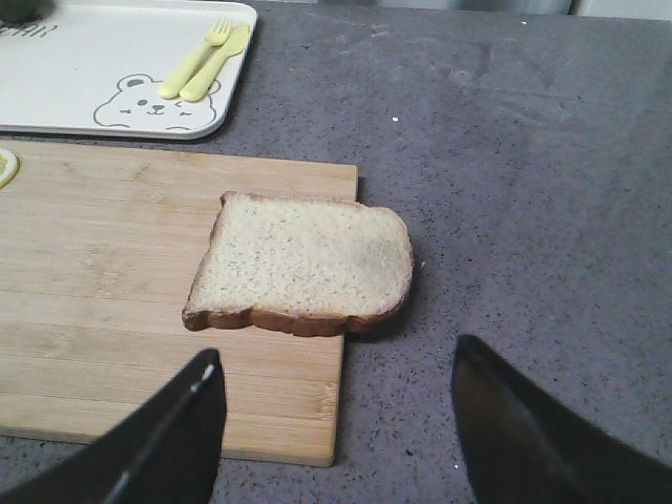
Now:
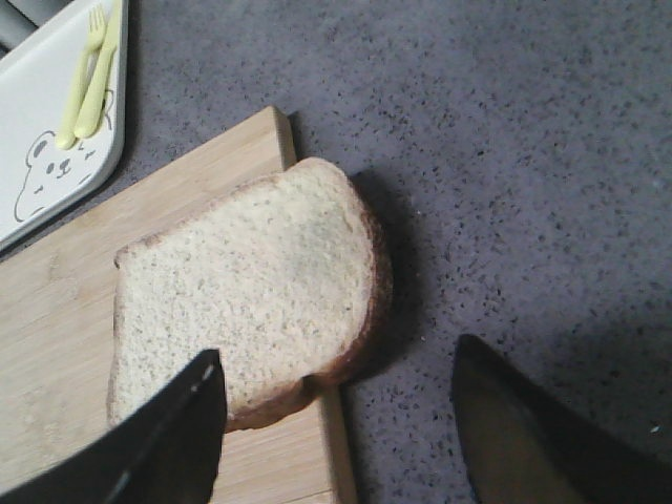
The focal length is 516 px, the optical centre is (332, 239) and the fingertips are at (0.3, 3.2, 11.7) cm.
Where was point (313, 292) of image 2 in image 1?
[368, 277]
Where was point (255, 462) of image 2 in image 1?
[288, 352]
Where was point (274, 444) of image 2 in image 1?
[304, 348]
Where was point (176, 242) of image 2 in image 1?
[277, 207]
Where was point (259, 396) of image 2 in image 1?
[318, 314]
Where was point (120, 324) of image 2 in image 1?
[218, 234]
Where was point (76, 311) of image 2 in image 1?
[157, 210]
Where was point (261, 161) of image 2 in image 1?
[340, 192]
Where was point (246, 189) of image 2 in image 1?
[339, 203]
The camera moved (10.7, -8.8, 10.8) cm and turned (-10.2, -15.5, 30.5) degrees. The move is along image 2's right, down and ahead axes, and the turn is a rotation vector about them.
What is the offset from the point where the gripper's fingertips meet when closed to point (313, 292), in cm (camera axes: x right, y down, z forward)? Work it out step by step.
In image 1: (368, 277)
Lens distortion: small
Corrected for the turn = (368, 277) rotated by (10.2, 15.5, -30.5) degrees = (499, 125)
Shift in x = 499 - 313 = 186 px
Pixels from centre = 499 - 332 = 167 px
Depth = (focal length * move right - pixels from centre * move ahead) / shift = (516 * 10.7 - 167 * 10.8) / 186 = (5521.2 - 1803.6) / 186 = 3717.6 / 186 = 20.0 cm
Right of the camera = (x - centre x) * depth / focal length = (313 - 332) * 20.0 / 516 = -0.7 cm
Down from the camera = (y - centre y) * depth / focal length = (292 - 239) * 20.0 / 516 = 2.1 cm
Offset = (right, down, depth) - fingertips = (-0.7, 2.1, 20.0) - (0.3, 3.2, 11.7) = (-1.0, -1.1, 8.3) cm
If I closed now, would that point be between the fingertips? no
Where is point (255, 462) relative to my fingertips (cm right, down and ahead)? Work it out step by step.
In image 1: (288, 352)
Lens distortion: small
Corrected for the turn = (288, 352) rotated by (10.2, 15.5, -30.5) degrees = (462, 234)
Shift in y = 234 - 462 = -228 px
Pixels from centre = 234 - 239 = -5 px
Depth = (focal length * move down - pixels from centre * move ahead) / shift = (516 * (-8.8) - (-5) * 10.8) / (-228) = (-4540.8 - (-54)) / (-228) = -4486.8 / (-228) = 19.7 cm
Right of the camera = (x - centre x) * depth / focal length = (255 - 332) * 19.7 / 516 = -2.9 cm
Down from the camera = (y - centre y) * depth / focal length = (462 - 239) * 19.7 / 516 = 8.5 cm
Offset = (right, down, depth) - fingertips = (-2.9, 8.5, 19.7) - (0.3, 3.2, 11.7) = (-3.2, 5.3, 8.0) cm
If I closed now, would that point be between the fingertips? no
